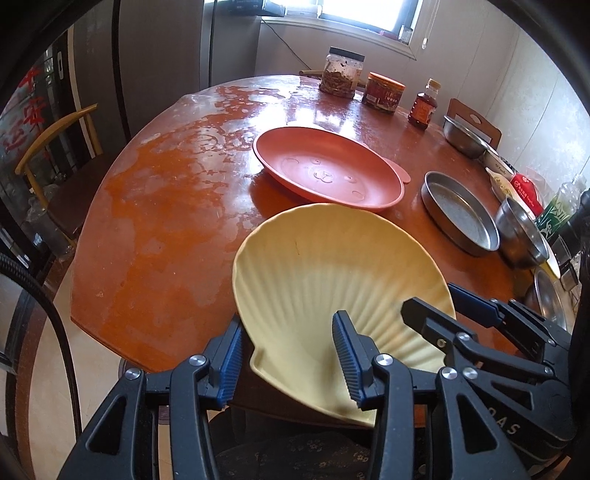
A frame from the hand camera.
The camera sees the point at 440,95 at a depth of 90 centimeters.
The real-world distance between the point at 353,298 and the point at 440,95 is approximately 156 centimeters.
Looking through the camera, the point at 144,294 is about 13 centimeters away.
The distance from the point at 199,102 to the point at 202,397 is 45 centimeters.
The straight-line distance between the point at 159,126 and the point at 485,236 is 50 centimeters.
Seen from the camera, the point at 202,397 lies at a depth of 6 centimeters.
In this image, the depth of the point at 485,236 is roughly 23 centimeters.
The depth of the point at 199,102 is 32 centimeters.
